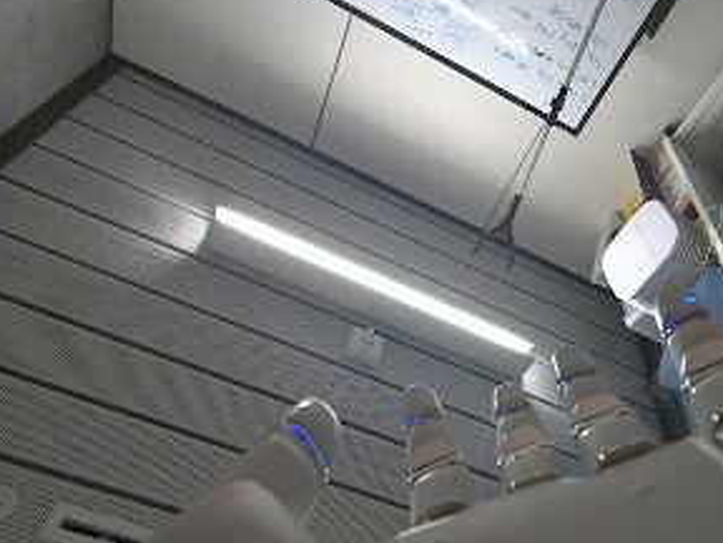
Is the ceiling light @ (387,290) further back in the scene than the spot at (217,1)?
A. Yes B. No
B
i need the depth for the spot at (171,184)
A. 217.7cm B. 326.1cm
A
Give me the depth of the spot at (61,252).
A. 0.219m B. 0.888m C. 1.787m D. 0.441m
C
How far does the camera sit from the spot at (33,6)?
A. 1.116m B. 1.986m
B
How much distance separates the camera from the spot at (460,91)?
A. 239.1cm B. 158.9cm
A
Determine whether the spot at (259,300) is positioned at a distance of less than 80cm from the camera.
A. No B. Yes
A
